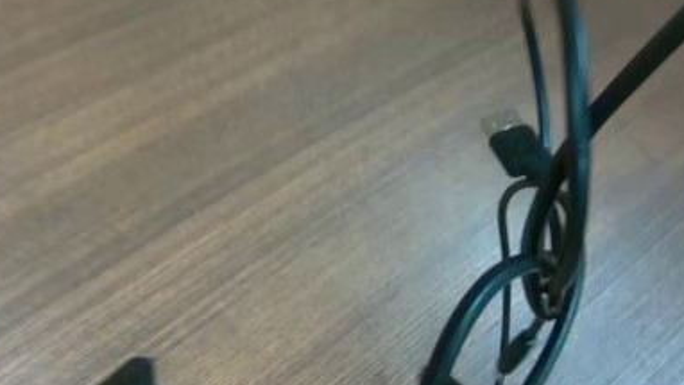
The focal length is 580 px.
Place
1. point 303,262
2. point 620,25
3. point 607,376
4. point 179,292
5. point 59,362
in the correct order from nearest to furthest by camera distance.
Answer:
point 59,362 → point 179,292 → point 303,262 → point 607,376 → point 620,25

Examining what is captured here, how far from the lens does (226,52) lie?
36.7 centimetres

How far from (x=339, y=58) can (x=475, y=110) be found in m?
0.098

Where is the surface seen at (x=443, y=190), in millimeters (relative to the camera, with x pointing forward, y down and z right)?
(366, -1, 61)

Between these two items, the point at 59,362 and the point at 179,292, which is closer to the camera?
the point at 59,362

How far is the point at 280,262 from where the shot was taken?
0.318 meters

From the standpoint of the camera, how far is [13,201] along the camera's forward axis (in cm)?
29.2

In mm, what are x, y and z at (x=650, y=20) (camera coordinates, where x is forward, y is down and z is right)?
(489, -140, 249)

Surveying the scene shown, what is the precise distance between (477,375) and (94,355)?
0.200 meters

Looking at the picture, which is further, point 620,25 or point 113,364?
point 620,25

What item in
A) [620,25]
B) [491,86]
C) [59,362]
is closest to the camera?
[59,362]

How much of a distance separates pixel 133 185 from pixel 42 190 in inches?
1.88

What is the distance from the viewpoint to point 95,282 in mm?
287

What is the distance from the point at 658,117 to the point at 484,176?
161 millimetres

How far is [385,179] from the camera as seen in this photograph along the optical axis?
1.176 ft

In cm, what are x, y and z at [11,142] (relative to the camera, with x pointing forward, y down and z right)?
(30.5, -2.8, -18.3)

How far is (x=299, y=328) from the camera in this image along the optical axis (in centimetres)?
30.6

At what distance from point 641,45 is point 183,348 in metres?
0.413

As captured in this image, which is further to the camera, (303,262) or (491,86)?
(491,86)

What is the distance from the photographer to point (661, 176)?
1.373ft

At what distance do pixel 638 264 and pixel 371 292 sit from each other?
0.590ft

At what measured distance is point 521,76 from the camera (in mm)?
425

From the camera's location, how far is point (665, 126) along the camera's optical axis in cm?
44.1
